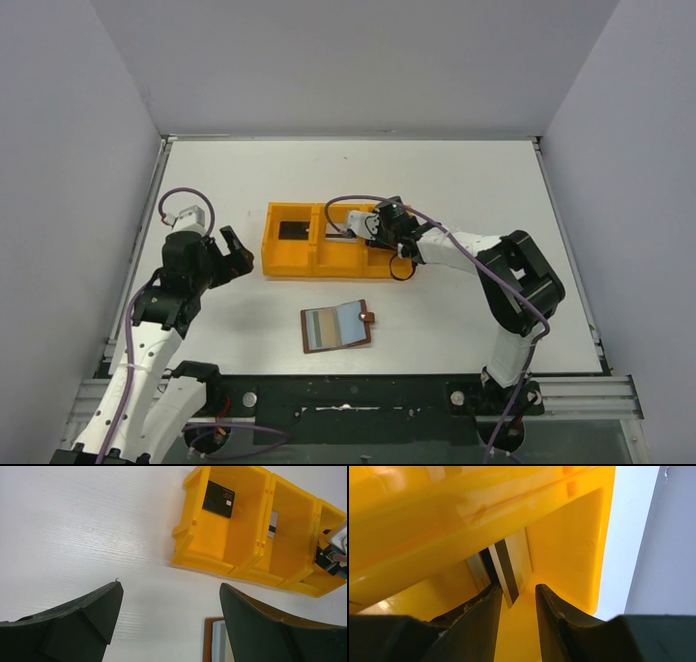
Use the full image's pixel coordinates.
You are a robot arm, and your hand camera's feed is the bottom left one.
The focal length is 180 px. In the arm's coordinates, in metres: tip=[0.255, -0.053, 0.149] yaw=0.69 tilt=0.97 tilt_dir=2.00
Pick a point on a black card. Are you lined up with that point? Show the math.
Black card: at (218, 499)
Spot straight below the gripper: (141, 579)
Offset right in the picture ≈ 0.139 m
Offset up in the picture ≈ 0.146 m
Picture right, in the arm's axes = (cos(yaw), sin(yaw)) = (cos(0.69), sin(0.69)) = (0.771, 0.637)
Picture up, in the arm's axes = (-sin(yaw), cos(yaw)) = (-0.637, 0.771)
Move = offset right × picture right + offset up × picture up = 0.139 × (0.771, 0.637) + 0.146 × (-0.637, 0.771) = (0.014, 0.201) m
New position = tip + move = (0.255, -0.053) + (0.014, 0.201) = (0.269, 0.148) m
Length of the move = √(0.014² + 0.201²) = 0.201 m
Lined up (within 0.02 m)? 0.201 ≥ 0.02, so no
